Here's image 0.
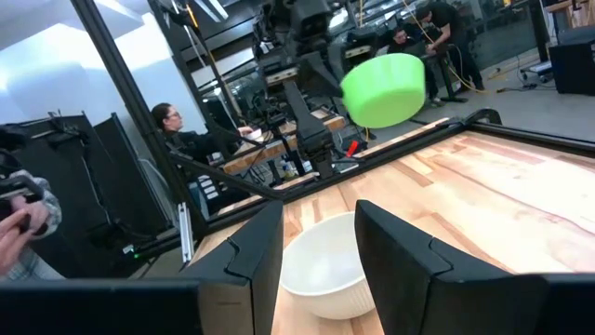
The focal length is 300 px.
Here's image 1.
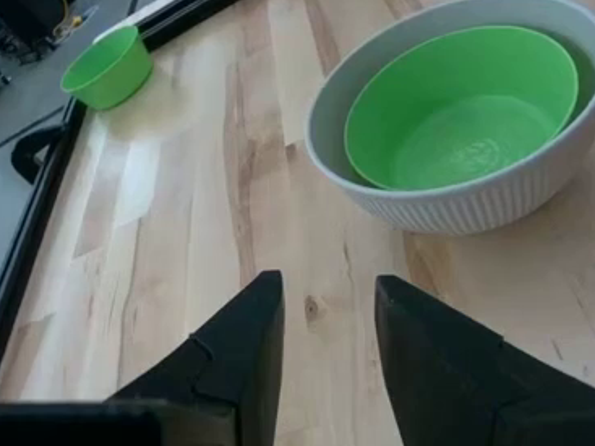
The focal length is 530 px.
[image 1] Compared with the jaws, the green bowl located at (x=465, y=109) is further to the right in the image.
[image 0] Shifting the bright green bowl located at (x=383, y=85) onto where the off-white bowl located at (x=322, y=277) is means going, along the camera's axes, 66 millimetres left, 241 millimetres down and 49 millimetres forward.
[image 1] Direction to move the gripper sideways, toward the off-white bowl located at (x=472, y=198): right.
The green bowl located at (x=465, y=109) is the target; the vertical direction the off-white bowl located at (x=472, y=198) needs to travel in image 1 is up.
